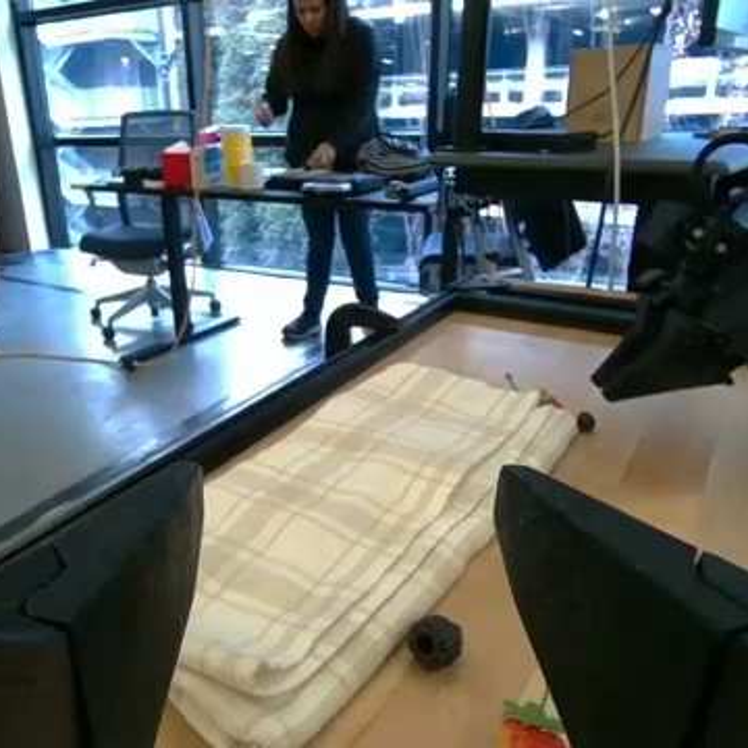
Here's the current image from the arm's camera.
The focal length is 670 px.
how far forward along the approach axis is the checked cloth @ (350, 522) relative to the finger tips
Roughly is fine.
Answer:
~21 centimeters
